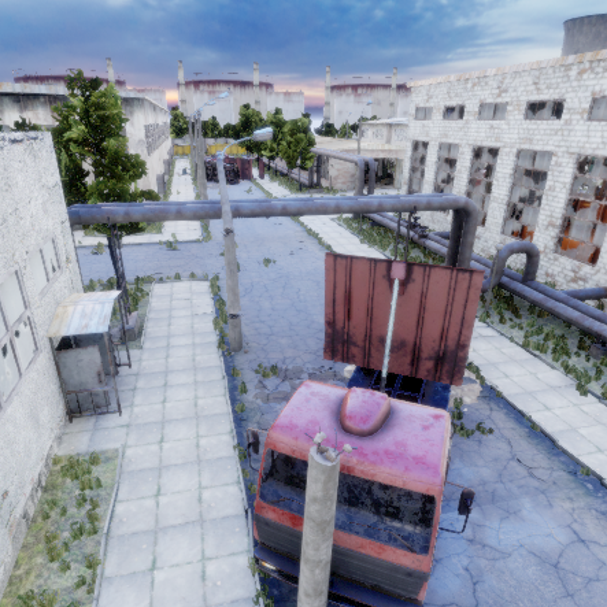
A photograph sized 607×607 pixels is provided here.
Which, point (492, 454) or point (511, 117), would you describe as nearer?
point (492, 454)

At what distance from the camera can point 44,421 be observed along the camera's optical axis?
36.4 feet

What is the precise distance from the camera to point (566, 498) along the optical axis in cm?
1070

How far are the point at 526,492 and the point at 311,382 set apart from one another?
6.69 meters

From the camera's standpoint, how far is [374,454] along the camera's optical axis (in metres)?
6.64

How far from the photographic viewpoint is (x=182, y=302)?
22.0 metres

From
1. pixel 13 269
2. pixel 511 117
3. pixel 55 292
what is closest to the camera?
pixel 13 269

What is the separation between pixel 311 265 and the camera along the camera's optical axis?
28110mm

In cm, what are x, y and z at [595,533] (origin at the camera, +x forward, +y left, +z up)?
(976, -651, -516)

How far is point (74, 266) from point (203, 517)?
33.2ft

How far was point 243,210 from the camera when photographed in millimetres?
17210

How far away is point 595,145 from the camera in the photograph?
2185 cm

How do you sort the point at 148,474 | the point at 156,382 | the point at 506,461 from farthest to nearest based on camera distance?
the point at 156,382
the point at 506,461
the point at 148,474

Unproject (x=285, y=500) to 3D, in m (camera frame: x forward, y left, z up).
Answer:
(7.13, 0.30, -3.28)

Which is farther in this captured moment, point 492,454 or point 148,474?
point 492,454

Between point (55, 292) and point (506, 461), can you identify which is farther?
point (55, 292)

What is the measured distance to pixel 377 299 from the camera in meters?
9.22

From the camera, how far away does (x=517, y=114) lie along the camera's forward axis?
26.7m

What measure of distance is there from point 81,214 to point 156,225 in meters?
22.4

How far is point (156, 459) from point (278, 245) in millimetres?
22519

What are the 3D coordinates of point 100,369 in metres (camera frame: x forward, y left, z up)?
(13.09, 6.18, -2.02)

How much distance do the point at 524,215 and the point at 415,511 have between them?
28.8 m

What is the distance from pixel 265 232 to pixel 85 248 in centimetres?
1359
